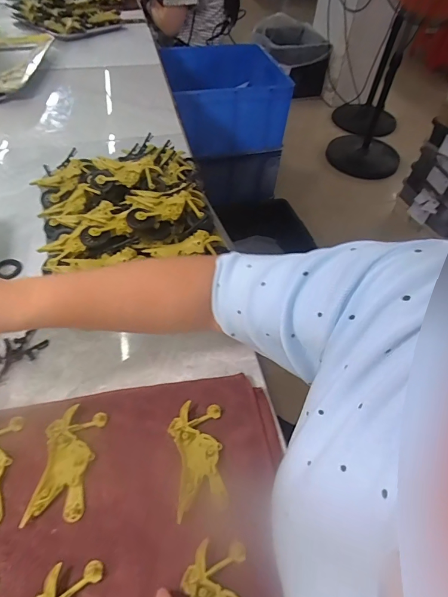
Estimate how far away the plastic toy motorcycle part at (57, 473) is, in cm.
36.6
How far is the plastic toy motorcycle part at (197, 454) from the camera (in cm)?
37.2
